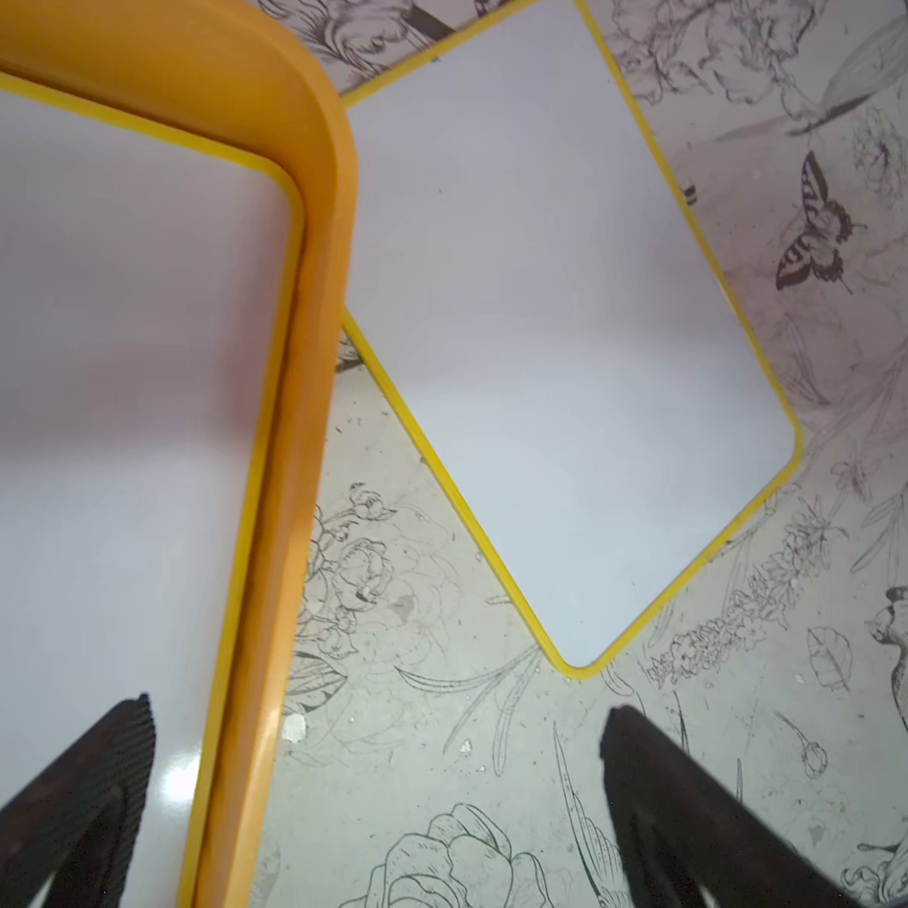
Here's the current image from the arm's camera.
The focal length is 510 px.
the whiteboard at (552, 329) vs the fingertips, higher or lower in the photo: higher
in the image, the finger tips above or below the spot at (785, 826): above
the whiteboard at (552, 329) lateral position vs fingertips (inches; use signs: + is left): -4
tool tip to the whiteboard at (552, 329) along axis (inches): 8
